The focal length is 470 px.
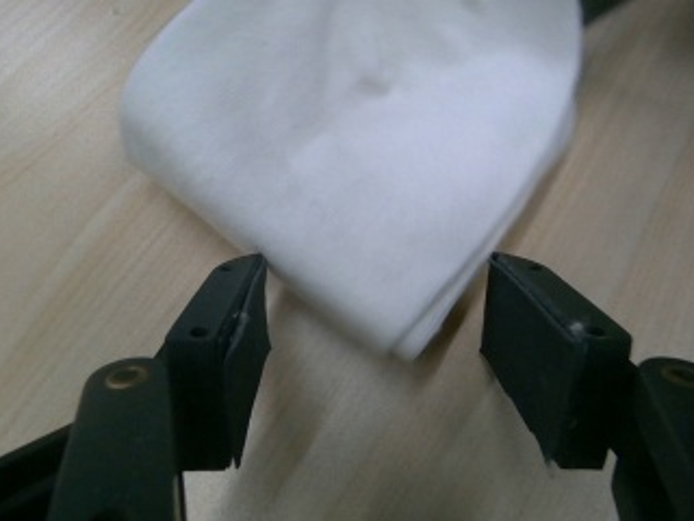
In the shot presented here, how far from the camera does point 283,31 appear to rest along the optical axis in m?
0.097

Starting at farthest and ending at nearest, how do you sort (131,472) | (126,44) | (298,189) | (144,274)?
1. (126,44)
2. (144,274)
3. (298,189)
4. (131,472)

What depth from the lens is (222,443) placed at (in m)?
0.068

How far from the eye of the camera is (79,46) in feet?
0.490

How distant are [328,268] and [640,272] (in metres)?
0.080

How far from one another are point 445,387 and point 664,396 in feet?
0.171

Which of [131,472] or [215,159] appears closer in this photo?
[131,472]

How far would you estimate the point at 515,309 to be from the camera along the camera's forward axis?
3.18 inches

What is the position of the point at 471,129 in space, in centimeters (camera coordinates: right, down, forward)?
(2.5, -2.6, 9.4)

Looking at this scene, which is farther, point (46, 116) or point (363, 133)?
point (46, 116)

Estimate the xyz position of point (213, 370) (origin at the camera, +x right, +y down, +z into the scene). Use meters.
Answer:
(-0.019, 0.015, 0.066)

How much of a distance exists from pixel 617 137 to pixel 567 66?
0.041m

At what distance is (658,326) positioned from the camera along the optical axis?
111 mm

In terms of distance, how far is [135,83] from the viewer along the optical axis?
97mm

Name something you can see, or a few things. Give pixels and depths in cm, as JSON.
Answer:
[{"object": "cloth", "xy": [361, 140], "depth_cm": 9.3}]

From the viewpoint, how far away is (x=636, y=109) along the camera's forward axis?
0.437 ft

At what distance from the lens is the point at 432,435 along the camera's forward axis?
0.104m

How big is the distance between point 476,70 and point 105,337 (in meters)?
0.106
